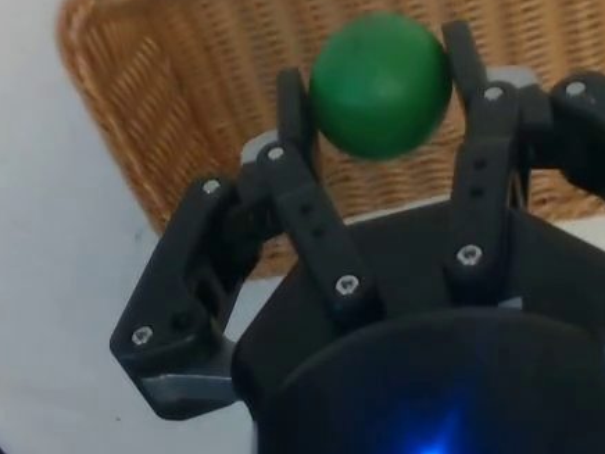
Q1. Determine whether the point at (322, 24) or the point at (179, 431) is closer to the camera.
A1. point at (322, 24)

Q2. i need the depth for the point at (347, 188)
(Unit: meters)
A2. 0.481

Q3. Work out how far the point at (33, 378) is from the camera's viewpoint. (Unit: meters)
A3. 0.660

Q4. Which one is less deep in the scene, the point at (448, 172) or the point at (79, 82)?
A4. point at (79, 82)

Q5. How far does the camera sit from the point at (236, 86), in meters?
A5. 0.455

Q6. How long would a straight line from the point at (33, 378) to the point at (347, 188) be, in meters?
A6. 0.327

